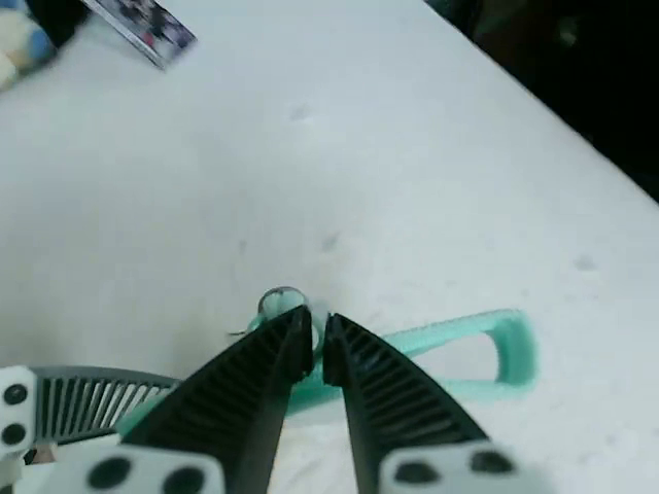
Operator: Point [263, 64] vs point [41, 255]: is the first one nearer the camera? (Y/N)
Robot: N
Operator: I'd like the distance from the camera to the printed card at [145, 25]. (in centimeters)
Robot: approximately 40.8 centimeters
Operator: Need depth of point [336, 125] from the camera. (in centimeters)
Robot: approximately 40.6 centimeters
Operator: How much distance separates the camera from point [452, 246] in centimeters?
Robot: approximately 37.5 centimeters
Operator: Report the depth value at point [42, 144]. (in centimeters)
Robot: approximately 37.1 centimeters
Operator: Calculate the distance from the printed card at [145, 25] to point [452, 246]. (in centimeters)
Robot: approximately 32.7 centimeters
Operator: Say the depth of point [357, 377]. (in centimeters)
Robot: approximately 10.6 centimeters
